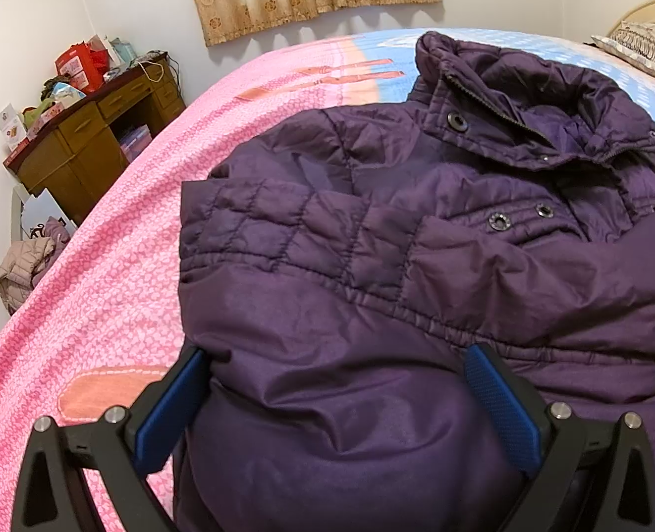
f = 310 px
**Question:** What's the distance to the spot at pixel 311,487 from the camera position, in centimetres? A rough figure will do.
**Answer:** 7 cm

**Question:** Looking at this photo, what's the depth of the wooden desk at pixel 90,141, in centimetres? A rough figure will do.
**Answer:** 98 cm

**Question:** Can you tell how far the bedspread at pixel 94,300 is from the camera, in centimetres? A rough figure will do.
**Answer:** 18 cm

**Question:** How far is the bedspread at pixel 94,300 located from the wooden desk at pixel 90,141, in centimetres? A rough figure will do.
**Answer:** 134 cm

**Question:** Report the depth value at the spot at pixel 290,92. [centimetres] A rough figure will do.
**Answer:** 37 cm

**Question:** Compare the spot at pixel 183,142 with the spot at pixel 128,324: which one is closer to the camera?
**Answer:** The spot at pixel 128,324

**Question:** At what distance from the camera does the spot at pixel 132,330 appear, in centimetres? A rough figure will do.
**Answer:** 16 cm

